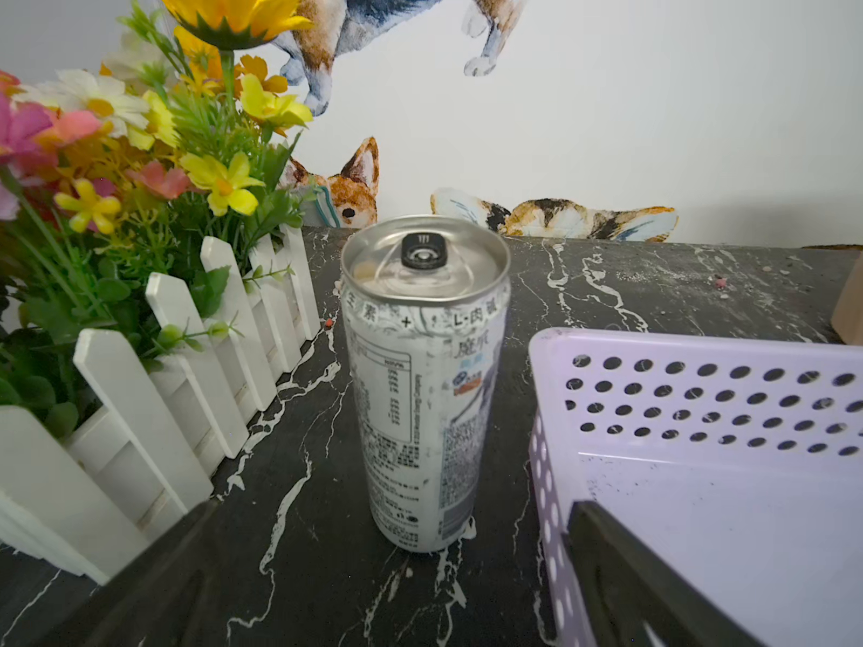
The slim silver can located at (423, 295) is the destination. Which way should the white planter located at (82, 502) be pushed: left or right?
right
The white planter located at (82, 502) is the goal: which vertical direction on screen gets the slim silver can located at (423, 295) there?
down
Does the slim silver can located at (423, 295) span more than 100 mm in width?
nope
